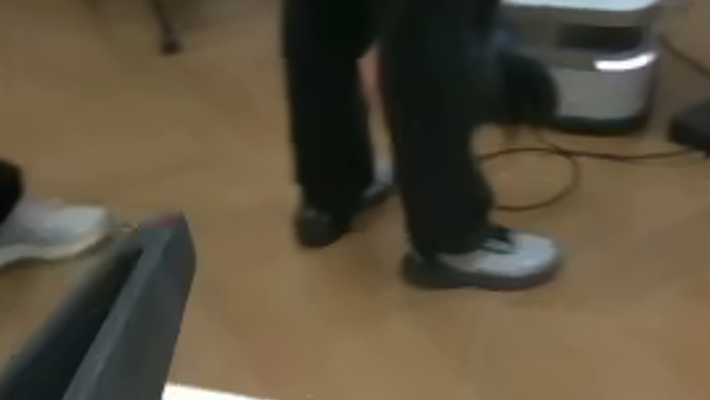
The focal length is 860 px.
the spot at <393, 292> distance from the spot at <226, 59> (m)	1.0
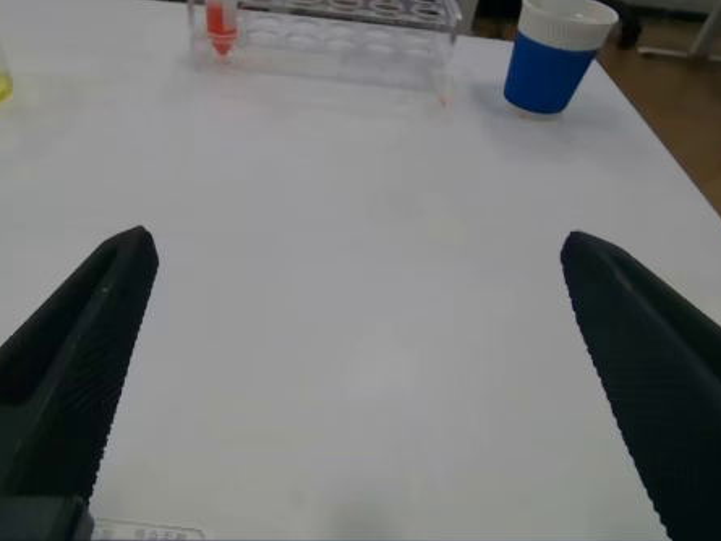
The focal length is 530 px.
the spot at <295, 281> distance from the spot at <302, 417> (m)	0.1
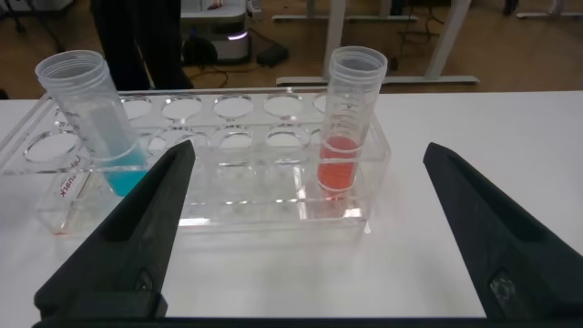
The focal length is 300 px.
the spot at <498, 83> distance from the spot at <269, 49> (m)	1.4
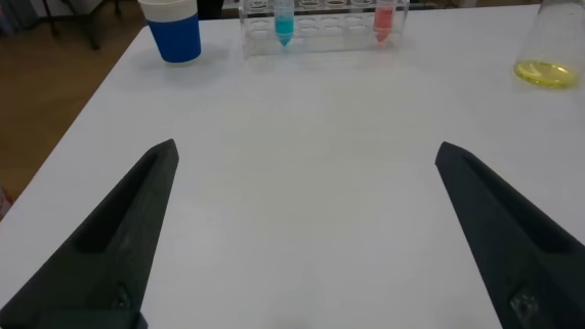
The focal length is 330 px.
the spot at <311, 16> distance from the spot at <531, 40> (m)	0.3
